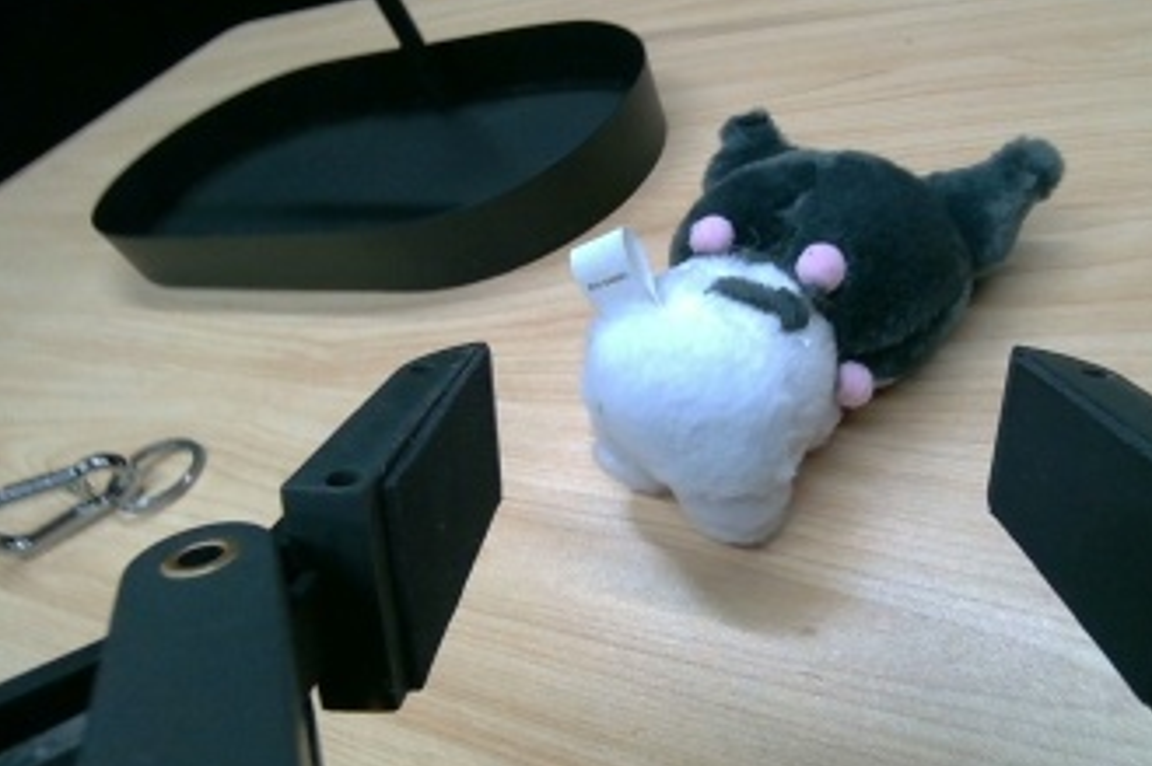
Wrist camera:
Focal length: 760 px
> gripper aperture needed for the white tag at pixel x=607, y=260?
1.3 centimeters
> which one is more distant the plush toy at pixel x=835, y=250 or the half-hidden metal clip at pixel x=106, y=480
the half-hidden metal clip
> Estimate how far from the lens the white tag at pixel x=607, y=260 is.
14.4 centimeters
